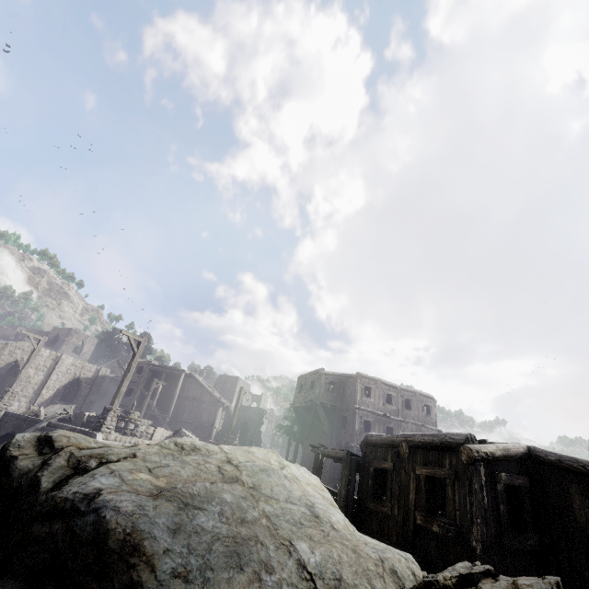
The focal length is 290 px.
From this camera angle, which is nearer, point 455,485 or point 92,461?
point 92,461

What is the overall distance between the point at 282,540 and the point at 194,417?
36.9 metres

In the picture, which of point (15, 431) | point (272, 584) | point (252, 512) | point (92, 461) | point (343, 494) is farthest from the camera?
point (15, 431)

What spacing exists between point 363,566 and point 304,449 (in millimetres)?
26083

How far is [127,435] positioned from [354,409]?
16191mm

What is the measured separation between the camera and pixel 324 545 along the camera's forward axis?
14.1 ft

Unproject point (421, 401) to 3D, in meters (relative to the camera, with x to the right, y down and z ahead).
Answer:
(11.86, 9.97, 27.39)

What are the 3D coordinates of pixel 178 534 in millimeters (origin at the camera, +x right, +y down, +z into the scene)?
(-1297, 2671, 3281)

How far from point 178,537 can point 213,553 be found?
1.46 ft

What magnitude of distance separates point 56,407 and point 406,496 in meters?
21.6

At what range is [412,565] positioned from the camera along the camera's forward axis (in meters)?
4.84

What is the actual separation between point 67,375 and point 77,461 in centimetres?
3989

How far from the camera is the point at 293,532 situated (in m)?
4.31

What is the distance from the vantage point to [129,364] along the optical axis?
1511 centimetres

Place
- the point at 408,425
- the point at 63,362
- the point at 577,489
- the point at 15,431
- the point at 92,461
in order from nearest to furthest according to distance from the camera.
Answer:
1. the point at 92,461
2. the point at 577,489
3. the point at 15,431
4. the point at 408,425
5. the point at 63,362

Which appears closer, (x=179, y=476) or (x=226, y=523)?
(x=226, y=523)

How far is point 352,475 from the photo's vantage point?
35.4 feet

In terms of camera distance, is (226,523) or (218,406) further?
(218,406)

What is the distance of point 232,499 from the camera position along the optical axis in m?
4.22

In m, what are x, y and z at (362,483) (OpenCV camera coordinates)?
(2.43, 6.80, 10.59)

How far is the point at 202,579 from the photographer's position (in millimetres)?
3068

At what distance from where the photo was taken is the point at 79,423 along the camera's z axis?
17234 millimetres

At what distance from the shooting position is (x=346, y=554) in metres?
4.30
